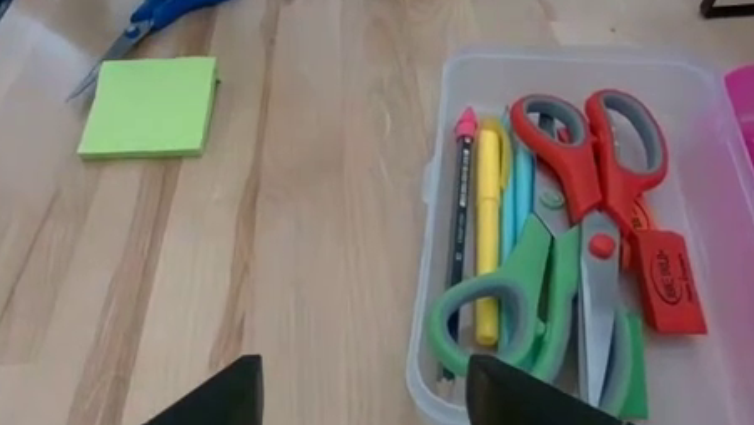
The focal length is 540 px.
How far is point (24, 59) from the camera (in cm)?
40.0
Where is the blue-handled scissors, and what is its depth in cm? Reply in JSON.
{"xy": [166, 9], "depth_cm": 40.7}
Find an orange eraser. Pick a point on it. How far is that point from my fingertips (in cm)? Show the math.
Where the fingertips would meet: at (363, 372), depth ≈ 10.9 cm
Orange eraser: at (671, 307), depth ≈ 21.9 cm
Forward = object depth − fingertip depth = 21.9 − 10.9 = 11.0 cm
Right of the fingertips ≈ 13.7 cm
Down from the fingertips ≈ -0.8 cm
Total distance = √(forward² + right² + down²) = √(11.0² + 13.7² + (-0.8)²) = 17.6 cm
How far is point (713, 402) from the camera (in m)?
0.20
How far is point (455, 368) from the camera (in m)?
0.20
